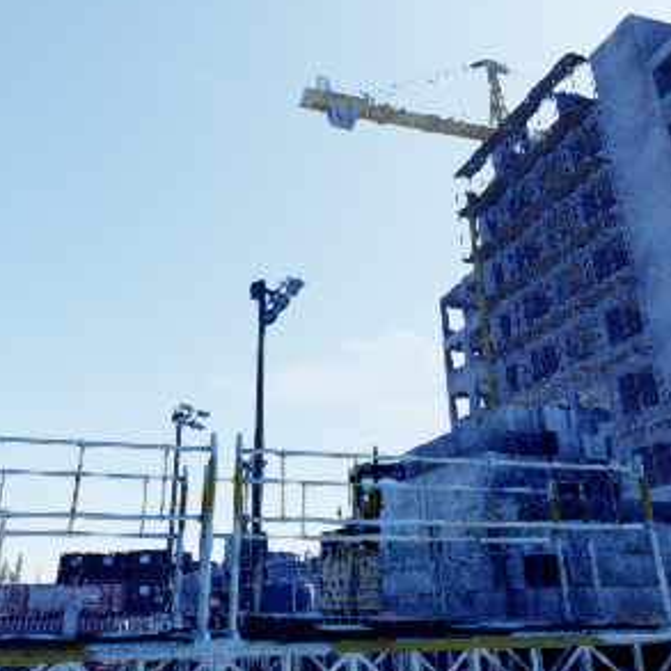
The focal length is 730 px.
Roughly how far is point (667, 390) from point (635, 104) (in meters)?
16.9

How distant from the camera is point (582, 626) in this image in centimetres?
654

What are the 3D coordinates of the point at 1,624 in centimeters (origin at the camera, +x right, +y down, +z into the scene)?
(-2705, 2254, 6295)

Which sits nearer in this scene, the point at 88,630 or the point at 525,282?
the point at 525,282

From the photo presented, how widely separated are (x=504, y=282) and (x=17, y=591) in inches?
1911

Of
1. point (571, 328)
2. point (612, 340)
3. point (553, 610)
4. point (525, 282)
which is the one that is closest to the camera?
point (553, 610)

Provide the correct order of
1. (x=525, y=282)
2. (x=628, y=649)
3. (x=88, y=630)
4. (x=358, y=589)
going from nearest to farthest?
1. (x=628, y=649)
2. (x=358, y=589)
3. (x=525, y=282)
4. (x=88, y=630)

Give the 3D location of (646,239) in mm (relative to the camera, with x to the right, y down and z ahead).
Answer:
(17501, -5722, 41142)

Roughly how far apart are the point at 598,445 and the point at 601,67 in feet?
132

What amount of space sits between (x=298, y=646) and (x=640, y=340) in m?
39.8

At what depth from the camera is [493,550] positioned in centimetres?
1125

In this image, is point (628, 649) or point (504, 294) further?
point (504, 294)

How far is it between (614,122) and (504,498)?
3978 centimetres

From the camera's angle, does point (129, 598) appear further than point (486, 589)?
Yes

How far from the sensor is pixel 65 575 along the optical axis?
2839 inches

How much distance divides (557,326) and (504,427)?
127 ft

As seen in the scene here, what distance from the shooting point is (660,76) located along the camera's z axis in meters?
41.8

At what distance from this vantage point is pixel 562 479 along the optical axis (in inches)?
471

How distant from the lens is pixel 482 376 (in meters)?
57.7

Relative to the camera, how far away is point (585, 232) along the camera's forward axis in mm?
44598

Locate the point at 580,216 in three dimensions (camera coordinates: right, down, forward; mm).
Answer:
(15793, -8017, 46889)

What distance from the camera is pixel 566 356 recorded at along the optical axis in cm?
4770

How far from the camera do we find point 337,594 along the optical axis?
1779cm
